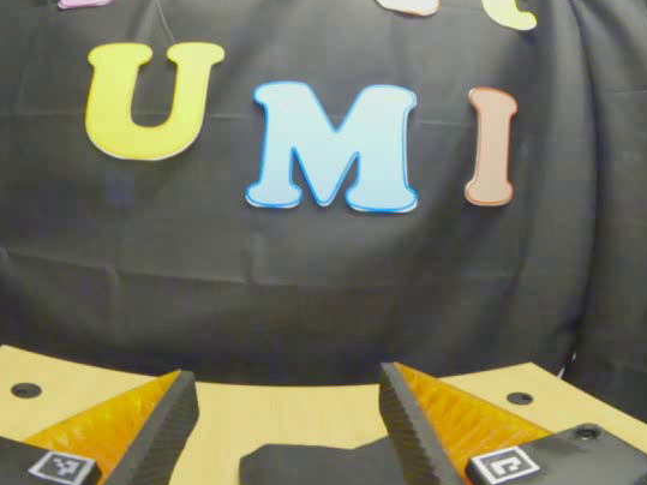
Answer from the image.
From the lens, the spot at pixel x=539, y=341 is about 88.4 cm away.
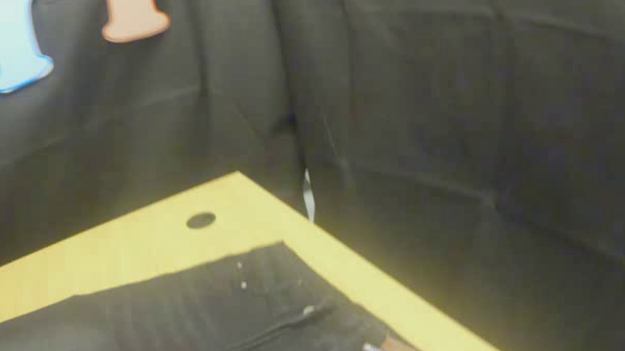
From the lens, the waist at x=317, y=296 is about 36.4 cm away.
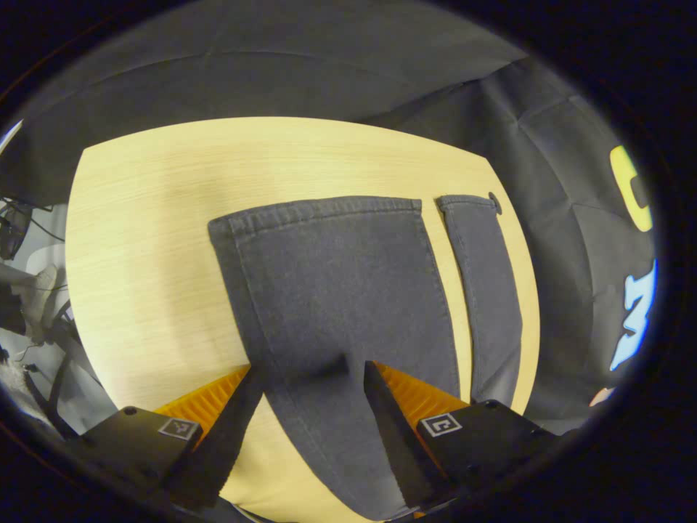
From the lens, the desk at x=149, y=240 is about 12.4 cm away.
